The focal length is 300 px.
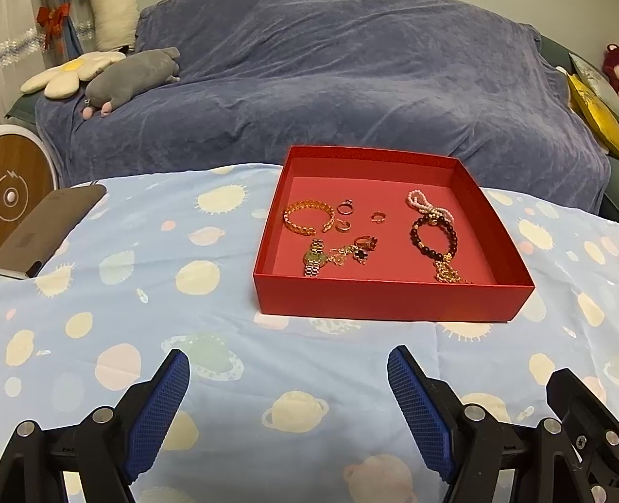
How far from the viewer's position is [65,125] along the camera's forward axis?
2.579ft

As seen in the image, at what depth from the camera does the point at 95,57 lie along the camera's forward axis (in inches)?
33.67

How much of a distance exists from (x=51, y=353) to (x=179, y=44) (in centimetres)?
145.6

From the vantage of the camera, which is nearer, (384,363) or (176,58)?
(384,363)

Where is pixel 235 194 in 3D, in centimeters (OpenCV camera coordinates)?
(-9.6, -7.6, 38.4)

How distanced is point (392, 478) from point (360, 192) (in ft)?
1.075

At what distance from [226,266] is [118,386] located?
0.155 m

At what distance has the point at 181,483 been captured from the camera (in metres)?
0.140

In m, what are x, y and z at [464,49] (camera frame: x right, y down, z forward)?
(0.687, -0.889, 0.966)

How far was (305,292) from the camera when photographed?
22.7 centimetres

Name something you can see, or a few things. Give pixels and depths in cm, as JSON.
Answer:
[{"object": "sofa", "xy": [336, 69], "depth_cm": 98.1}, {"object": "planet-print tablecloth", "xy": [142, 312], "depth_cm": 24.5}]

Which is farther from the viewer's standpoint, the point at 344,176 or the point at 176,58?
the point at 176,58

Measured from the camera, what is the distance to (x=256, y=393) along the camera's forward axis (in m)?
0.196

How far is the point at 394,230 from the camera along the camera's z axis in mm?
334

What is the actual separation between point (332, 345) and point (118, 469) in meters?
0.194

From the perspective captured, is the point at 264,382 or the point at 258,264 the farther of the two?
the point at 258,264

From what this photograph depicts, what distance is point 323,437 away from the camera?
173mm

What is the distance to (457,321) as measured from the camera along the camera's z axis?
24.3 cm
